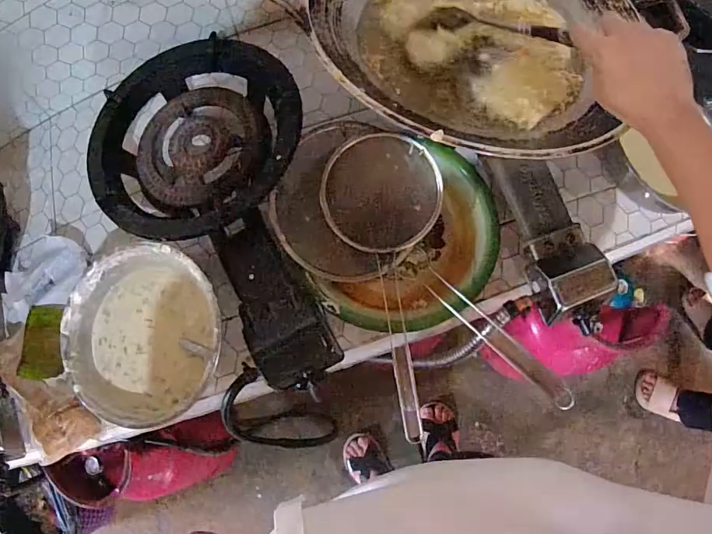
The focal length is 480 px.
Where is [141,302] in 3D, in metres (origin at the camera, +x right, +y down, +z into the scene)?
(-0.296, 0.045, 0.610)

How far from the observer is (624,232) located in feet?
2.207

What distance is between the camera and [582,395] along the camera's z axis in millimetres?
1261

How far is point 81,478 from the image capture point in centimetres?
82.2

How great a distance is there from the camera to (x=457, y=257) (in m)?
0.662

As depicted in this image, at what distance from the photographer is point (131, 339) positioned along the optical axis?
60.0cm

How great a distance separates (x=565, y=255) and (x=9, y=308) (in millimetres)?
880

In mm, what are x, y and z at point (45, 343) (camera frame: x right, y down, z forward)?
(-480, 111, 616)

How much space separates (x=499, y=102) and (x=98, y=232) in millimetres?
637

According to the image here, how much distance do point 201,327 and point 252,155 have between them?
24.9 cm

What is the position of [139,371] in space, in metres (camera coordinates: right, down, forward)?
(-0.295, 0.138, 0.591)

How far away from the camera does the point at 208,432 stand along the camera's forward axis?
0.934 metres

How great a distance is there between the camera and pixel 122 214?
23.60 inches

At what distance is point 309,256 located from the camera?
0.632m

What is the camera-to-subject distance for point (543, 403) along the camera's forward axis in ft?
4.233

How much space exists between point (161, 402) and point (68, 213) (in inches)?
14.95
